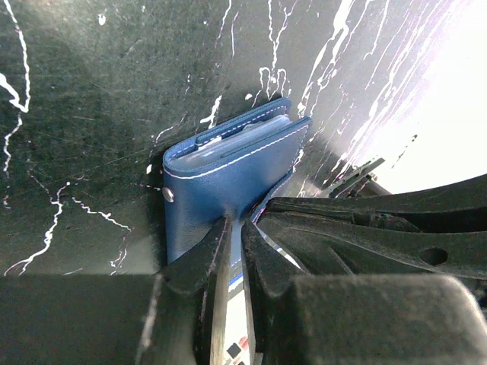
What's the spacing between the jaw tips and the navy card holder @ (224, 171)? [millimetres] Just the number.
42

